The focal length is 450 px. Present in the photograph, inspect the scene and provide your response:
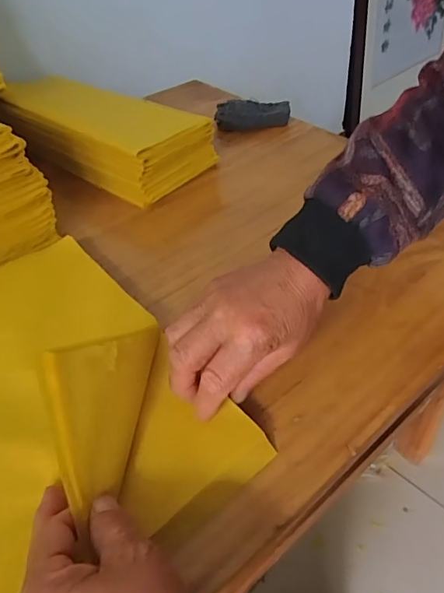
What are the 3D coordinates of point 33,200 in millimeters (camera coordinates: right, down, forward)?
(-184, -95, 452)

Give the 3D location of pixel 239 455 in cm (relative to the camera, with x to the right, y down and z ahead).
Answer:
(1.3, 10.3, 30.0)

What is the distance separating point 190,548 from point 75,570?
0.079 meters

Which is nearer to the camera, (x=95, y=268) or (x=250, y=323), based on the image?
(x=250, y=323)

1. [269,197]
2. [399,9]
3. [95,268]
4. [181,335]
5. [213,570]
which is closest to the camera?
[213,570]

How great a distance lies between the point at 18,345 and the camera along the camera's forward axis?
0.382 m

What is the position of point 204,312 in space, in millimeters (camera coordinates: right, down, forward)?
(-11, 10, 311)

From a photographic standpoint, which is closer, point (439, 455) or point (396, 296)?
point (396, 296)

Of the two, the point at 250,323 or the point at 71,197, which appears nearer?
the point at 250,323

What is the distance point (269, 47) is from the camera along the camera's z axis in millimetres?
1112

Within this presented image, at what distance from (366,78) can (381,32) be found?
13.3 centimetres

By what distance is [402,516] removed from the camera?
2.293 ft

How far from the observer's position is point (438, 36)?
1.538 meters

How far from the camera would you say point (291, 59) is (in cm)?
119.0

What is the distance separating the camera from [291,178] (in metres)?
0.546

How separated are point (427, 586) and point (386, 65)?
1.430m

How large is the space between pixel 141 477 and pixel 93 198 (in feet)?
1.216

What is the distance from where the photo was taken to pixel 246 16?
99.7 centimetres

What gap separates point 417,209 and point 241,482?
227 millimetres

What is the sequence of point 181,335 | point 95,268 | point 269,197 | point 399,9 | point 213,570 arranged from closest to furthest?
1. point 213,570
2. point 181,335
3. point 95,268
4. point 269,197
5. point 399,9

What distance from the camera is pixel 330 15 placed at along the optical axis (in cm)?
113.8

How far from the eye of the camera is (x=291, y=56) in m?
1.183

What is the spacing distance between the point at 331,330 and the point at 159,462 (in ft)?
0.572
